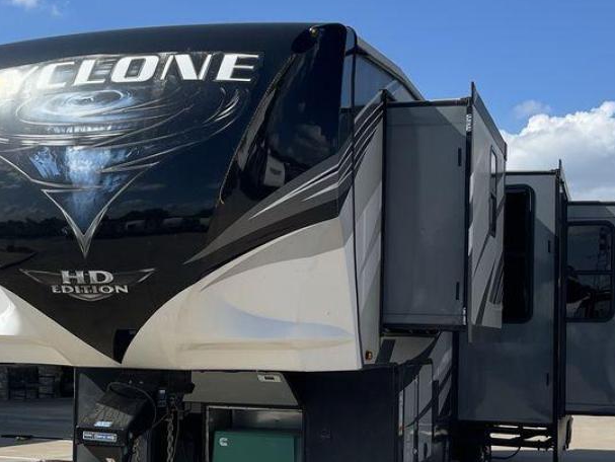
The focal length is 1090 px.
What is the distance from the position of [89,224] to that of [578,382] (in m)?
6.22

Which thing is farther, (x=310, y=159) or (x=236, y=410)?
(x=236, y=410)

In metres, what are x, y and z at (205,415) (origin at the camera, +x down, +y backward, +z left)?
(1.24, -7.26, 0.69)

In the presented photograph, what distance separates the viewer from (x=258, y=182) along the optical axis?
6129 millimetres

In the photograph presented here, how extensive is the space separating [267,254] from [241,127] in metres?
0.72

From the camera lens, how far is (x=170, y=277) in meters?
6.19

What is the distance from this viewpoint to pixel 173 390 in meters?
7.03

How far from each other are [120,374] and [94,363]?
1.85 ft

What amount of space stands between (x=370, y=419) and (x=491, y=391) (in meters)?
2.86

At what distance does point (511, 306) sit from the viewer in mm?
9602

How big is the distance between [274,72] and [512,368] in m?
4.48

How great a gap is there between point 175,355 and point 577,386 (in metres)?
5.71

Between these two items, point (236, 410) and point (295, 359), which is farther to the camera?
point (236, 410)

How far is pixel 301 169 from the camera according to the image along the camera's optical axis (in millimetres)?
6169

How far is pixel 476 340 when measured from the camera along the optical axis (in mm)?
9159

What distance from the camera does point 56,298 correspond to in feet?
21.2

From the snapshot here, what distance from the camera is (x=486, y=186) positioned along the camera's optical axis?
772cm

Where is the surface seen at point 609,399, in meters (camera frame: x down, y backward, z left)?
(1.64, -10.80, -2.90)

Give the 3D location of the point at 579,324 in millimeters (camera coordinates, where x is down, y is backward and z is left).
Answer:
(930, -10956, -2634)

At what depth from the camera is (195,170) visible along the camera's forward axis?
615cm
